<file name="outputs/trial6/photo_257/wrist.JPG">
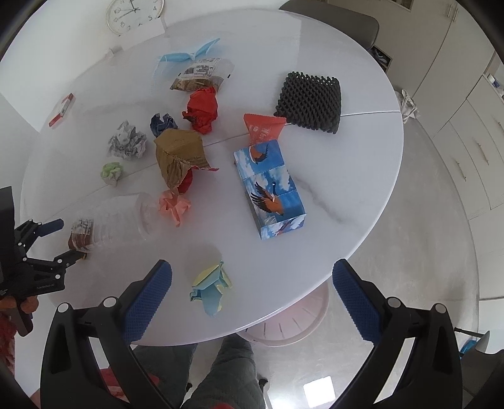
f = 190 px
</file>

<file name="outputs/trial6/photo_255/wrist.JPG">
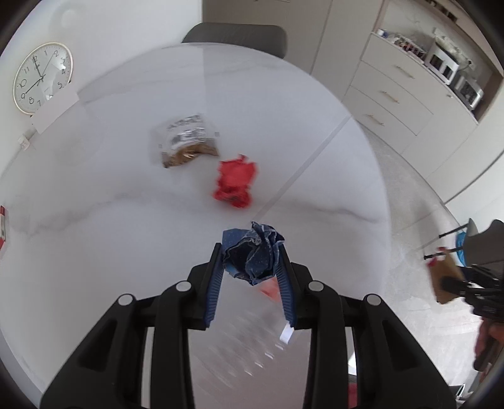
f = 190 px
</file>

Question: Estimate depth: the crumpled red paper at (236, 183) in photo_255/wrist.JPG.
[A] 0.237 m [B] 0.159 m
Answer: A

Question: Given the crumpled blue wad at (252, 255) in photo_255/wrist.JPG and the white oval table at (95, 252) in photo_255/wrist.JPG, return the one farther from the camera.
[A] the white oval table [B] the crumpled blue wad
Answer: A

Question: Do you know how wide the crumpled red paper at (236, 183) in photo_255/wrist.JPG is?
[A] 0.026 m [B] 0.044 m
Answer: B

